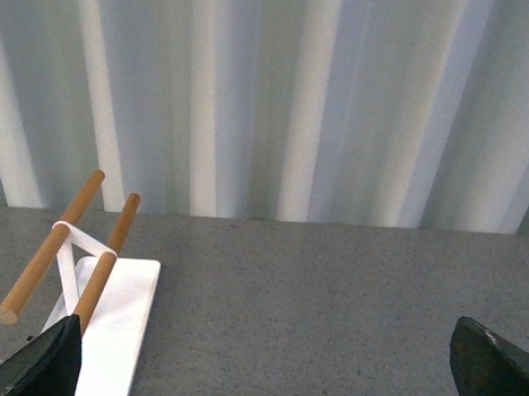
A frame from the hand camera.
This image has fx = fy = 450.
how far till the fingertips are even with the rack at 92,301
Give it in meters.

0.201 meters or so.

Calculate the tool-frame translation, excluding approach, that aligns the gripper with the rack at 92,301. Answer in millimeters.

You'd move 109 millimeters to the left and 146 millimeters down.

